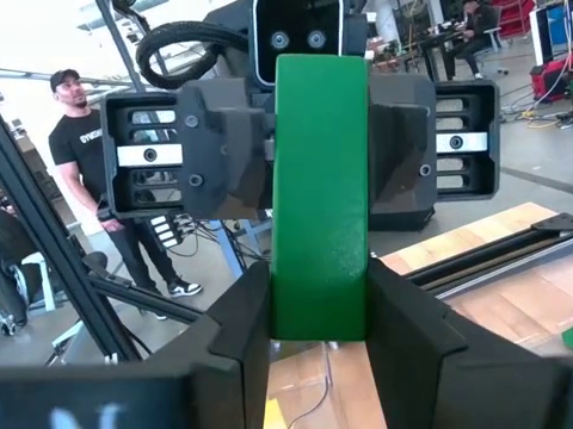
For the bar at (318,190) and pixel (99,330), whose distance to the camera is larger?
pixel (99,330)

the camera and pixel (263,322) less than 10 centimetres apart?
yes

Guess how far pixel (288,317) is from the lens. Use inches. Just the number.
3.6

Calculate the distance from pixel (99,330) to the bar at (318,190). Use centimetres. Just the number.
56.7

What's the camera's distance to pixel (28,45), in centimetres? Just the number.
372.0

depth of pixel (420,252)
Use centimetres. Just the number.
71.3

